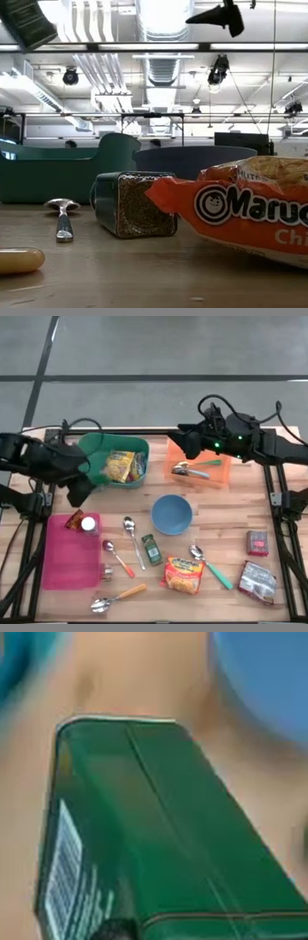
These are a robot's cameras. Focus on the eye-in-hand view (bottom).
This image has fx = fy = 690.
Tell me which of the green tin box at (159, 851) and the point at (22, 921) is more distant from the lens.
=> the point at (22, 921)
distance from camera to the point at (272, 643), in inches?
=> 18.1 in
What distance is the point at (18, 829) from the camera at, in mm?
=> 404 mm
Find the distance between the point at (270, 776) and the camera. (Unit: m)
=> 0.449 m
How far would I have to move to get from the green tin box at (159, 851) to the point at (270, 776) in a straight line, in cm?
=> 34.8 cm
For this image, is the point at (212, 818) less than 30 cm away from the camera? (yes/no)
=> yes
